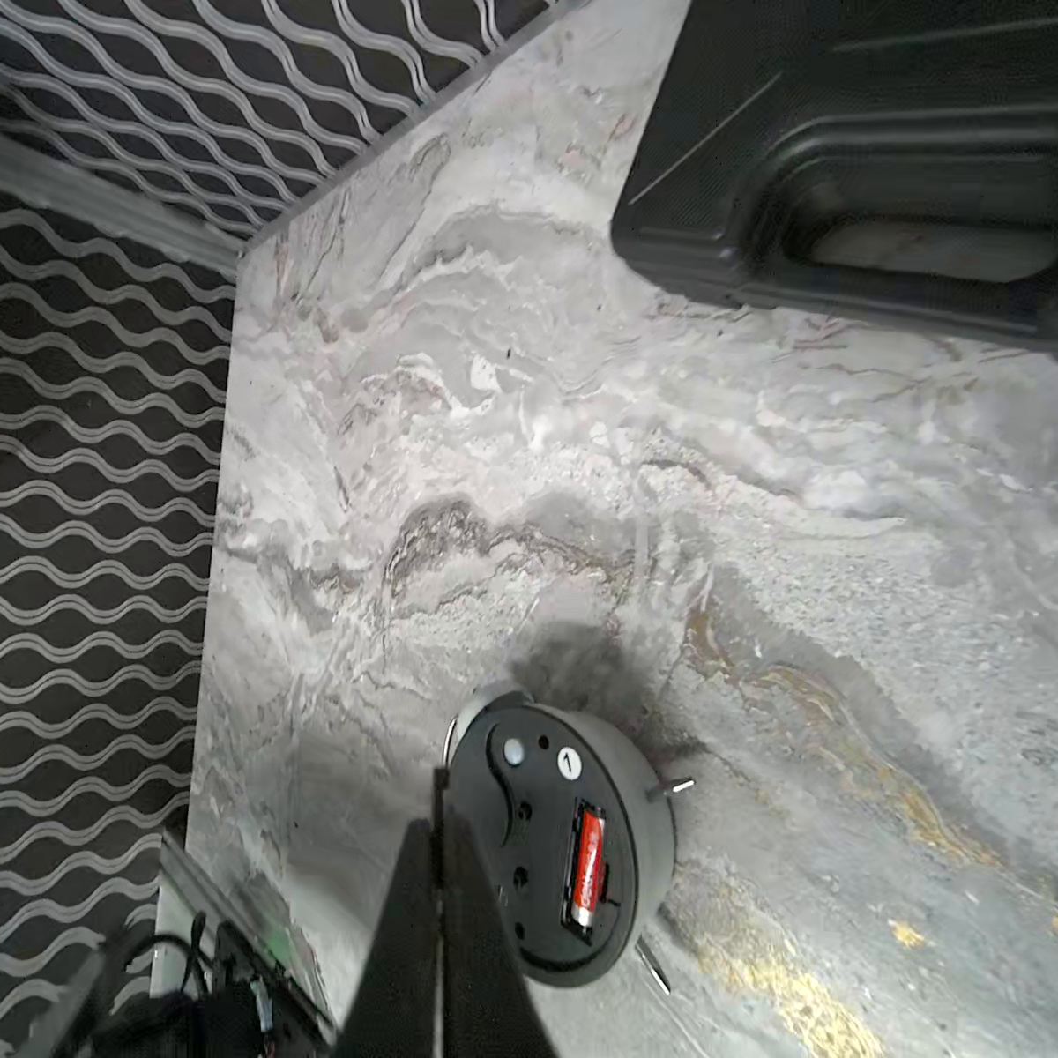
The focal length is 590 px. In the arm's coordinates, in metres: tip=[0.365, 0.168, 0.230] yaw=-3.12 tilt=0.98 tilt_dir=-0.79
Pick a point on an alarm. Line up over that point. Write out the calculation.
Alarm: pixel (532, 786)
Where the gripper would land: (834, 722)
Gap right in the picture ≈ -0.123 m
Gap up in the picture ≈ -0.036 m
Picture right, in the arm's axes = (cos(yaw), sin(yaw)) = (cos(-3.12), sin(-3.12)) = (-1.000, -0.022)
Picture up, in the arm's axes = (-sin(yaw), cos(yaw)) = (0.022, -1.000)
Move = gap right × picture right + gap up × picture up = -0.123 × (-1.000, -0.022) + (-0.036) × (0.022, -1.000) = (0.122, 0.039) m
Goal = tip + move = (0.365, 0.168) + (0.122, 0.039) = (0.487, 0.207) m
Length of the move = √(0.122² + 0.039²) = 0.128 m
Lined up already (within 0.02 m)? 0.128 ≥ 0.02, so no
